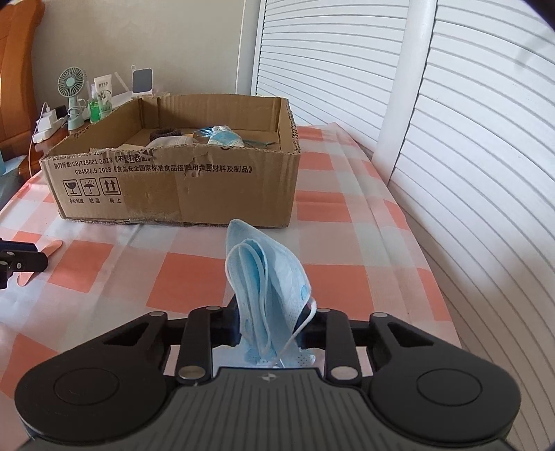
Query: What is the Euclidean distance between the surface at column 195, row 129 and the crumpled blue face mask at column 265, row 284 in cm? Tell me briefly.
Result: roughly 36.5 centimetres
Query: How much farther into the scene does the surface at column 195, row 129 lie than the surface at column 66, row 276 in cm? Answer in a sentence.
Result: Depth difference is 22.1 centimetres.
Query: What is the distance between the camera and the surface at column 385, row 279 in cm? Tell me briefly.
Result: Looks like 20.1 centimetres.
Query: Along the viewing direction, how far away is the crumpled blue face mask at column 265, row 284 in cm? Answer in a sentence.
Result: It's roughly 11.6 centimetres from the lens.
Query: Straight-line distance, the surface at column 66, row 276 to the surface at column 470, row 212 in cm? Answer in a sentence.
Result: That's roughly 44.2 centimetres.
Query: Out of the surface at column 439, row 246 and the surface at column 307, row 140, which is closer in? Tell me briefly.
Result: The surface at column 439, row 246.
